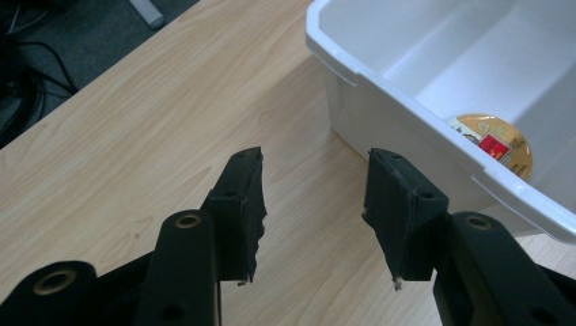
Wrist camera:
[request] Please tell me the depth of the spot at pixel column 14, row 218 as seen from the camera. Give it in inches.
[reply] 11.9 in.
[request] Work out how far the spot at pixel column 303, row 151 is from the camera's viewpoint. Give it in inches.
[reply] 10.9 in.
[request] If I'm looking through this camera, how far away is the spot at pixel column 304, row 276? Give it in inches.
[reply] 9.4 in.
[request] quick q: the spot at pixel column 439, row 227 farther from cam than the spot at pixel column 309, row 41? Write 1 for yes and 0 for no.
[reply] 0
